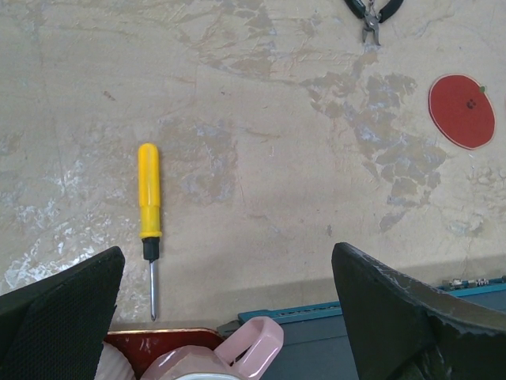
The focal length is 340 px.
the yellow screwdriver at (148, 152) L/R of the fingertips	left
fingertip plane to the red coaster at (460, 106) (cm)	24
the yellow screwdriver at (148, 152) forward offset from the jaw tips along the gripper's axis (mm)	140
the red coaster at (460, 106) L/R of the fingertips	right
